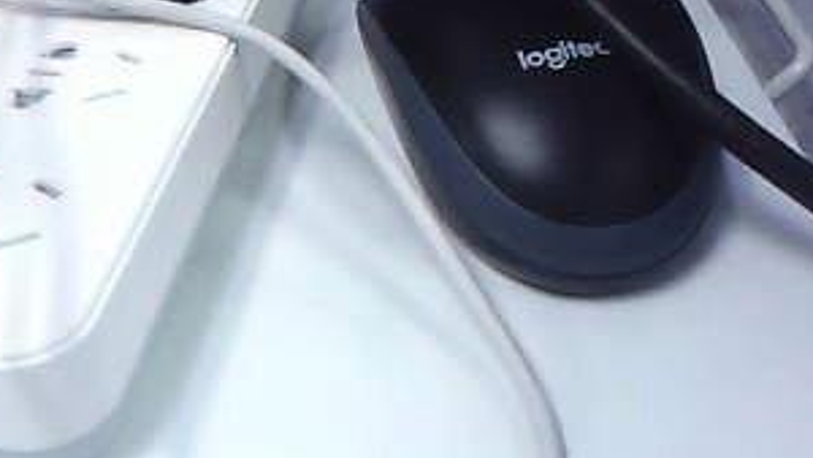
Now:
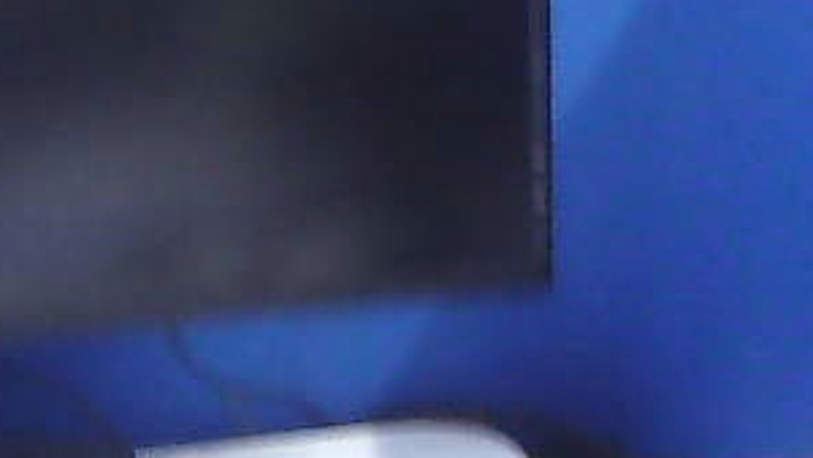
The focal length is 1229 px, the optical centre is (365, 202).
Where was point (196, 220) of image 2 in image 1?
out of view
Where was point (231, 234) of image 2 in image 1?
out of view
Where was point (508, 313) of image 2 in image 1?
out of view
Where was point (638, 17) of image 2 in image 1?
out of view
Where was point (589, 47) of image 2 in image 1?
out of view
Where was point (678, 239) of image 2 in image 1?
out of view
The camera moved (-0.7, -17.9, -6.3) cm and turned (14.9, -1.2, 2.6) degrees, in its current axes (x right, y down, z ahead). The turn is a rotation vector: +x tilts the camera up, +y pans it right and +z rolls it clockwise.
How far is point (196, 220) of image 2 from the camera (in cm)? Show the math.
Match in image 1: out of view, so can't triangulate
Estimated depth ~ 43.7 cm
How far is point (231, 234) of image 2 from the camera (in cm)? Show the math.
Match in image 1: out of view, so can't triangulate
Estimated depth ~ 43.9 cm
